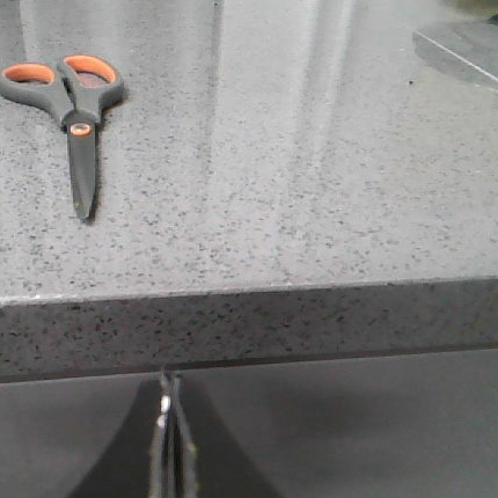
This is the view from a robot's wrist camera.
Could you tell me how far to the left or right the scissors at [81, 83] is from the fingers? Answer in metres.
left by 0.054 metres

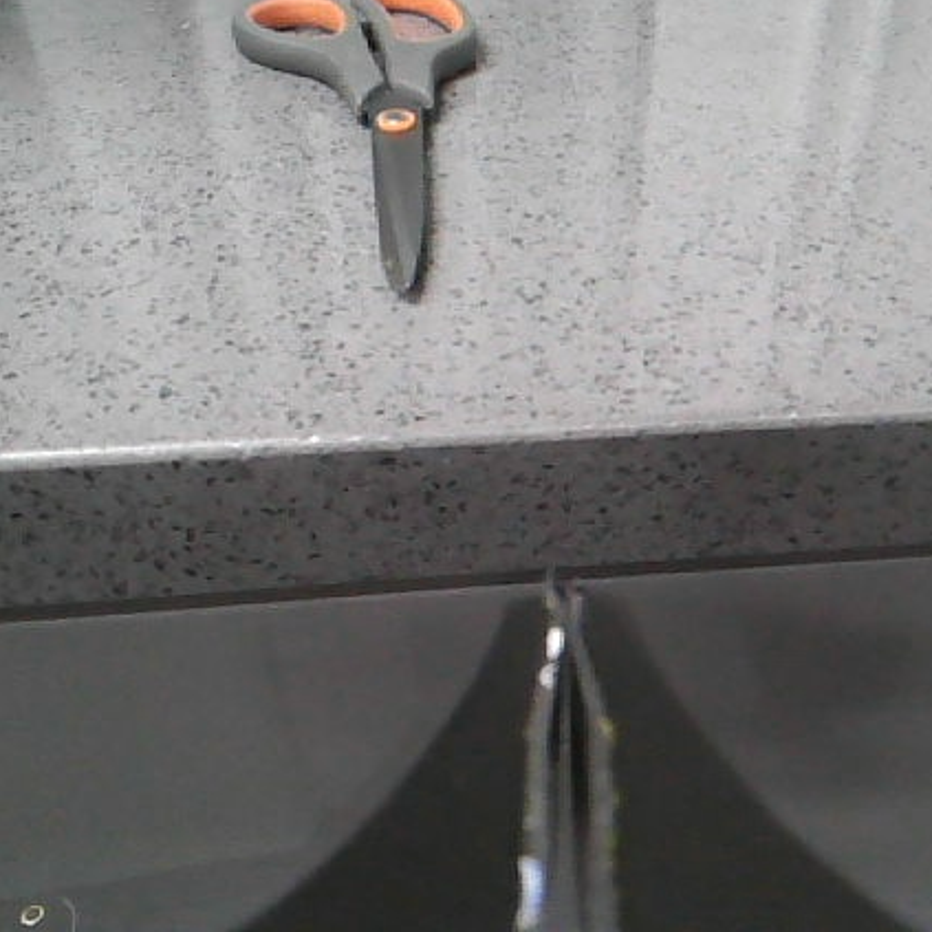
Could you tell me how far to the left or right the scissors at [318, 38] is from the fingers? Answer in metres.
left by 0.077 metres

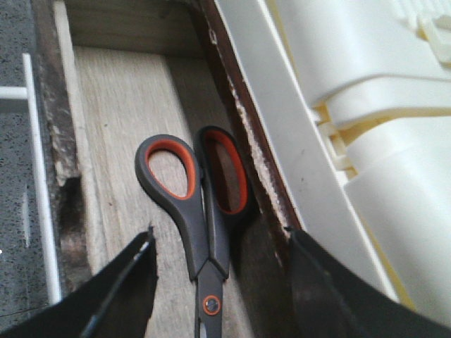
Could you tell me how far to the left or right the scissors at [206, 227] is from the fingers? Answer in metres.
left by 0.013 metres

